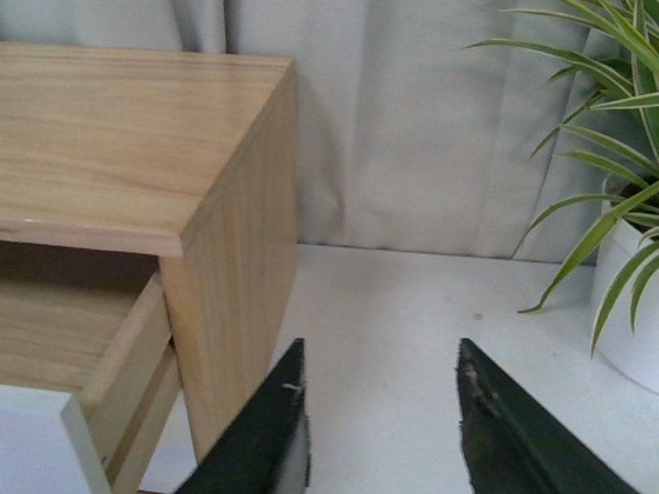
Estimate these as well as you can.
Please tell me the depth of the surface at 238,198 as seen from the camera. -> Roughly 30.1 cm
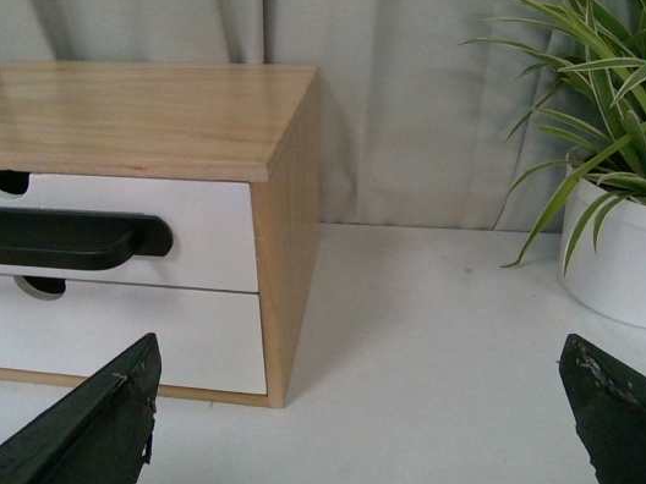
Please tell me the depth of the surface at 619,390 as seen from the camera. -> Roughly 8.4 cm
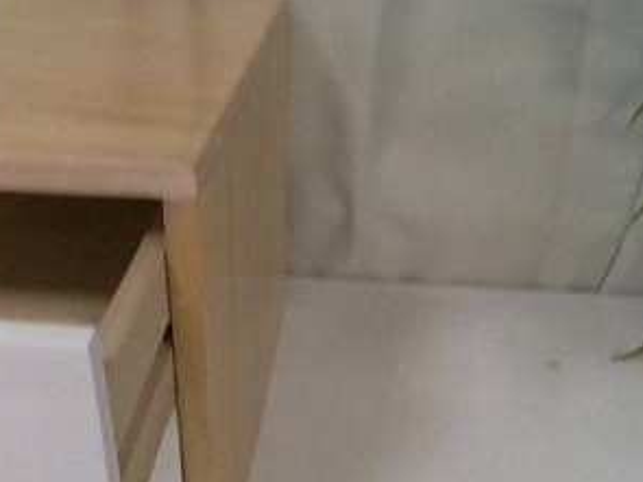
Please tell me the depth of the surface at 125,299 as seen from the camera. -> Roughly 25.3 cm
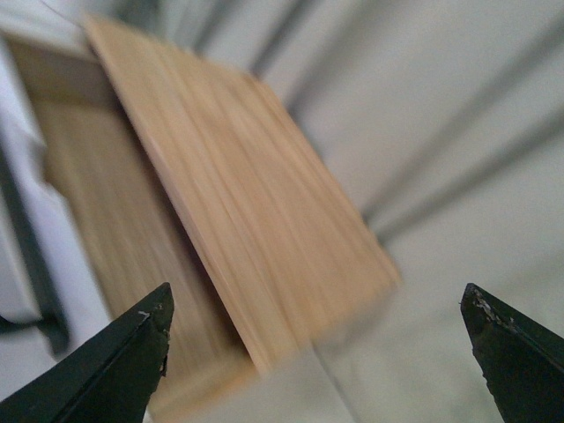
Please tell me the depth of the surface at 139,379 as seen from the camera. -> Roughly 8.1 cm
